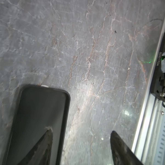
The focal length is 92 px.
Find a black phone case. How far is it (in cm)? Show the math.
Position in the image: (38, 111)
Edge pixels: (12, 123), (64, 132)
Size in the image = √((64 - 12)² + (132 - 123)²) = 53 px
True size ≈ 7.6 cm
Distance = focal length × true size / size in the image = 92 × 7.6 / 53 = 13.2 cm
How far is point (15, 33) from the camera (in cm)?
13.4
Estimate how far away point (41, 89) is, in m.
0.144
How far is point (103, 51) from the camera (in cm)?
19.6
